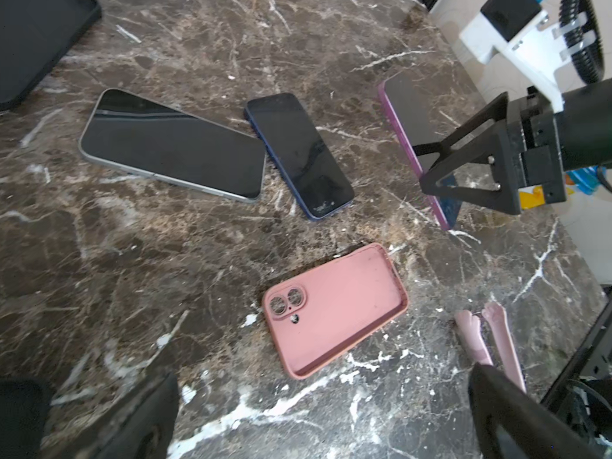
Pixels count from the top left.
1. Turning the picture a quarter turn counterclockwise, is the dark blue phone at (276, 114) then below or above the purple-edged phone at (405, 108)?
below
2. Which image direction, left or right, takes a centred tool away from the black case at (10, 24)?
right
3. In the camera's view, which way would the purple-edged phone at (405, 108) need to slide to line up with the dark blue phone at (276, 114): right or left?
left
